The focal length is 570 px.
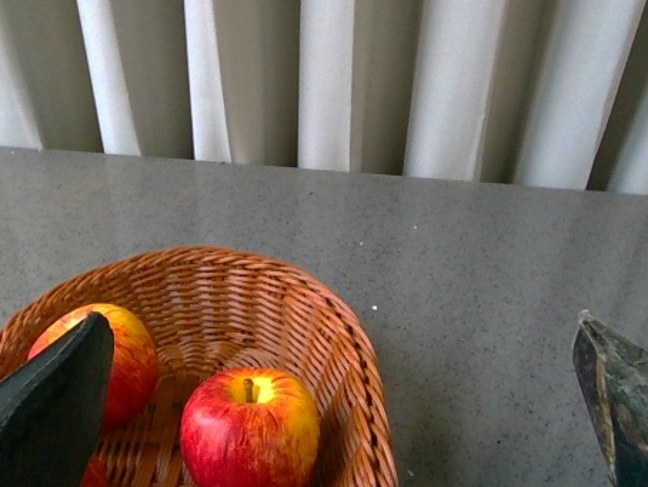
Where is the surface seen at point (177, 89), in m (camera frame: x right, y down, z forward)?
(-0.175, -0.185, 0.664)

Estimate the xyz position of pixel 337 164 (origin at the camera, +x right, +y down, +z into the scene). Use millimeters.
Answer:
(15, -92, 664)

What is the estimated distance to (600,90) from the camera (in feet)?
1.961

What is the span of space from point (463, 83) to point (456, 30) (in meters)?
0.056

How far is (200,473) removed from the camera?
0.274m

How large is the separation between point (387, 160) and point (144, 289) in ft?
1.252

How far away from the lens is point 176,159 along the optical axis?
0.693 meters

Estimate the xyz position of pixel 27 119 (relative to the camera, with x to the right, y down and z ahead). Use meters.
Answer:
(-0.360, -0.151, 0.660)

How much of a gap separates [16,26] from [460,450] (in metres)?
0.610

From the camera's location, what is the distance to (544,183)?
0.676m

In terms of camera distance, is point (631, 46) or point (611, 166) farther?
point (611, 166)

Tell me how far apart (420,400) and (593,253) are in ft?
0.881

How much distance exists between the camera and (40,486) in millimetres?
77

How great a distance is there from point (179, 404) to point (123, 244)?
0.224 meters

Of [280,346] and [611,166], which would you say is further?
[611,166]

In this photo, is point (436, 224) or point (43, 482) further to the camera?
point (436, 224)

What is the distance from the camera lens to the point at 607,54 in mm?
574

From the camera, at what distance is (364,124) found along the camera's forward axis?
2.114 feet

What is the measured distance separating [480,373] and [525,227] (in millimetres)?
221

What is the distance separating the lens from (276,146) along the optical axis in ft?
2.244

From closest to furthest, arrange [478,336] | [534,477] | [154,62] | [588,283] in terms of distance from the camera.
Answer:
1. [534,477]
2. [478,336]
3. [588,283]
4. [154,62]

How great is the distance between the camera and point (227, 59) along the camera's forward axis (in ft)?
1.912

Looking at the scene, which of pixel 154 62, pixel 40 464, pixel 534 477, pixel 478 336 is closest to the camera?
pixel 40 464
